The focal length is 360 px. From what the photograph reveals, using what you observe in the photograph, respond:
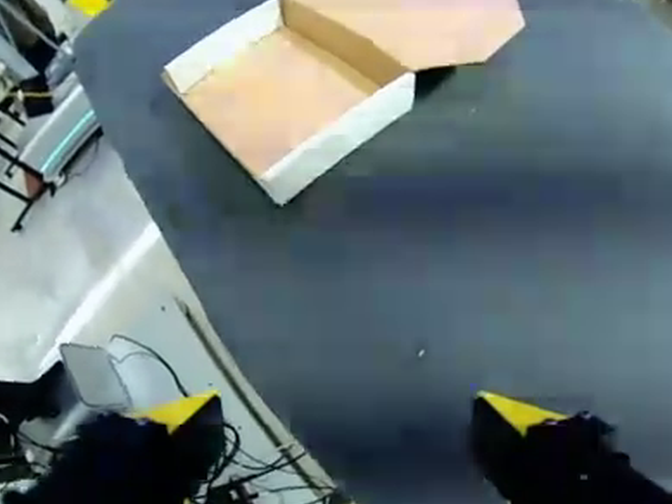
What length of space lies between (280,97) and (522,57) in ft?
0.81

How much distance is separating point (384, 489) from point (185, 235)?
25.3cm

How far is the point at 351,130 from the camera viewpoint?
0.851 ft

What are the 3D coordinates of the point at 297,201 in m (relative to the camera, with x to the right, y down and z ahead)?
(-0.030, -0.040, 0.281)

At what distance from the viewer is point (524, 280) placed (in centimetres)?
23.4

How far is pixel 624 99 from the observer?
0.866 feet

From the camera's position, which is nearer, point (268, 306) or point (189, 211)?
point (268, 306)

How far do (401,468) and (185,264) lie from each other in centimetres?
22.9

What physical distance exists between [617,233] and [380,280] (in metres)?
0.20

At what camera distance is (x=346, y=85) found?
0.31 m

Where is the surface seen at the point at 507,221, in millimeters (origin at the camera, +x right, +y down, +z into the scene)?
(127, -23, 248)

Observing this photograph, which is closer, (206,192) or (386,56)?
(386,56)

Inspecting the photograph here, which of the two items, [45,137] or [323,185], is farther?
[45,137]

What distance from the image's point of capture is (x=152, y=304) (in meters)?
1.01

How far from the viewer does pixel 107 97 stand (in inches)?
15.14

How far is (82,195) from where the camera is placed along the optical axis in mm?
1364

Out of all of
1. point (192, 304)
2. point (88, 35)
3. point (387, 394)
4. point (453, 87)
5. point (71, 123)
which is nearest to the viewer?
point (387, 394)

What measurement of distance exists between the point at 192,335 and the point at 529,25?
1.03 m

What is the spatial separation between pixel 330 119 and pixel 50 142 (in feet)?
5.42

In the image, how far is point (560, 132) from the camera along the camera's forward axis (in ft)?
0.86

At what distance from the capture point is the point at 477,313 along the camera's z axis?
23.3 cm

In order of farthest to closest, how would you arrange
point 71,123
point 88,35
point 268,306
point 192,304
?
point 71,123, point 192,304, point 88,35, point 268,306

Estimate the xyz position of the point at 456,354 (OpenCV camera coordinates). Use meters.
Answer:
(0.081, 0.069, 0.228)
